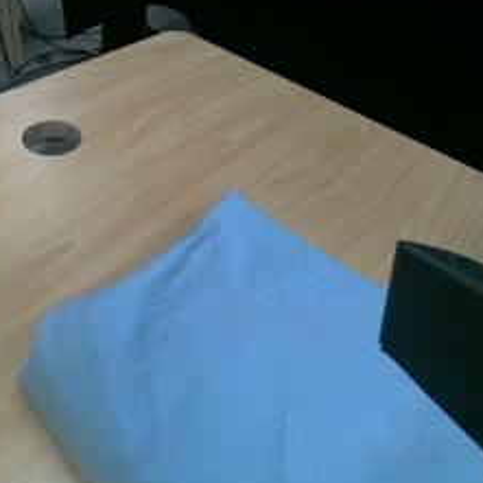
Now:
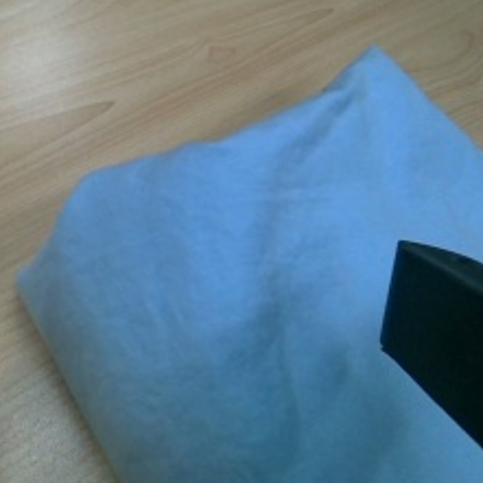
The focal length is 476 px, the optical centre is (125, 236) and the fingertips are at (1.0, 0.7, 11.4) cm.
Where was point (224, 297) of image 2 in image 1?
[118, 371]
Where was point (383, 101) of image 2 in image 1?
[232, 229]
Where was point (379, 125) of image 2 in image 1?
[228, 247]
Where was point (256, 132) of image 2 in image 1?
[135, 277]
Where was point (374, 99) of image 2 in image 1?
[225, 230]
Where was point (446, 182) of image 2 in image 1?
[279, 274]
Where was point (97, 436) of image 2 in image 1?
[68, 455]
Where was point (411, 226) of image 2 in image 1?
[245, 312]
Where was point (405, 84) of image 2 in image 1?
[250, 212]
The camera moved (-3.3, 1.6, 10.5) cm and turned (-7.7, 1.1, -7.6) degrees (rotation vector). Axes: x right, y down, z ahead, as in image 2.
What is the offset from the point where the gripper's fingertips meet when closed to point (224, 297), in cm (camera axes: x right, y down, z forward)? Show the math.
Match in image 1: (118, 371)
Lens distortion: small
Corrected for the turn = (118, 371) rotated by (7.7, -1.1, 7.6) degrees = (96, 302)
Parallax in x = 96 − 224 = -128 px
Pixels from centre = 96 − 125 = -29 px
Depth = (focal length × move right − pixels from centre × move ahead) / parallax = (476 × (-3.3) − (-29) × 10.5) / (-128) = (-1570.8 − (-304.5)) / (-128) = -1266.3 / (-128) = 9.9 cm
Right of the camera = (x − centre x) × depth / focal length = (224 − 125) × 9.9 / 476 = 2.1 cm
Down from the camera = (y − centre y) × depth / focal length = (297 − 236) × 9.9 / 476 = 1.3 cm
Offset = (right, down, depth) − fingertips = (2.1, 1.3, 9.9) − (1.0, 0.7, 11.4) = (1.1, 0.6, -1.5) cm
If I closed now, would that point be between the fingertips? yes
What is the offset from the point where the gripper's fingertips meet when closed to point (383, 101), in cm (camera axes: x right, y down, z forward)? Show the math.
Match in image 1: (232, 229)
Lens distortion: small
Corrected for the turn = (232, 229) rotated by (7.7, -1.1, 7.6) degrees = (228, 179)
Parallax in x = 228 − 383 = -155 px
Pixels from centre = 228 − 125 = 103 px
Depth = (focal length × move right − pixels from centre × move ahead) / parallax = (476 × (-3.3) − 103 × 10.5) / (-155) = (-1570.8 − 1081.5) / (-155) = -2652.3 / (-155) = 17.1 cm
Right of the camera = (x − centre x) × depth / focal length = (383 − 125) × 17.1 / 476 = 9.3 cm
Down from the camera = (y − centre y) × depth / focal length = (101 − 236) × 17.1 / 476 = -4.8 cm
Offset = (right, down, depth) − fingertips = (9.3, -4.8, 17.1) − (1.0, 0.7, 11.4) = (8.3, -5.5, 5.7) cm
If I closed now, would that point be between the fingertips? no
